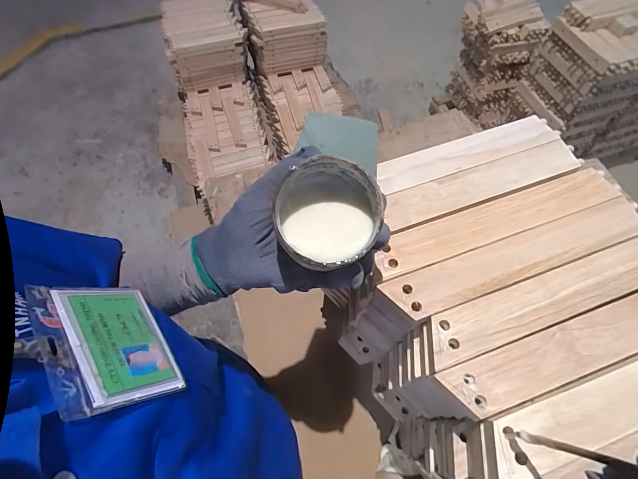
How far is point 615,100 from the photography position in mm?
1274

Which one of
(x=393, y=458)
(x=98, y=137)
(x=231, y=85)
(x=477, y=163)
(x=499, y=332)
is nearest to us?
(x=499, y=332)

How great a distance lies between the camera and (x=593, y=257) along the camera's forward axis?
34.8cm

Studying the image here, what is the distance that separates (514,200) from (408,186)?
0.116 m

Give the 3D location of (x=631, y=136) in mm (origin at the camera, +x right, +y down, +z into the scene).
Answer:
(1449, -476, 1607)

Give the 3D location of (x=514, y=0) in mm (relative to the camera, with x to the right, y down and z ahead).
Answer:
(901, -1102, 1594)

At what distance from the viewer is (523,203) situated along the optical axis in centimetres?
37.6

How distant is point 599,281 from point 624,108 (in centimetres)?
149.5

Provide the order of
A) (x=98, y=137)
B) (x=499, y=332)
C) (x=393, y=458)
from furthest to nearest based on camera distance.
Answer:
(x=98, y=137) > (x=393, y=458) > (x=499, y=332)

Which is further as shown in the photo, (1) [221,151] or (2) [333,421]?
(1) [221,151]

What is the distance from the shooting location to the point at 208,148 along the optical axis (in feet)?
4.844

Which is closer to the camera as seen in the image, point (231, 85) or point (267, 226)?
point (267, 226)

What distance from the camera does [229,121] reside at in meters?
1.595

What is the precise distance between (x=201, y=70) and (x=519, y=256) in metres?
1.645

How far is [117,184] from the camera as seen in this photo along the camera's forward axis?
189.1 centimetres

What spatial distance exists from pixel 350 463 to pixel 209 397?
0.364 metres

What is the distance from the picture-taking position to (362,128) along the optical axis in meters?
0.307

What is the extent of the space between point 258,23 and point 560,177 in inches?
61.83

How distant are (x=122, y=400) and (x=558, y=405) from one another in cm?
32.8

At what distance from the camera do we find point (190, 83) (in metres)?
1.637

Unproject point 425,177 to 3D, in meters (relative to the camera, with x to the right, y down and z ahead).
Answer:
(0.122, -0.071, 0.396)

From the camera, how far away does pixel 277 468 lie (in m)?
0.363

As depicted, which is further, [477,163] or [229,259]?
[477,163]
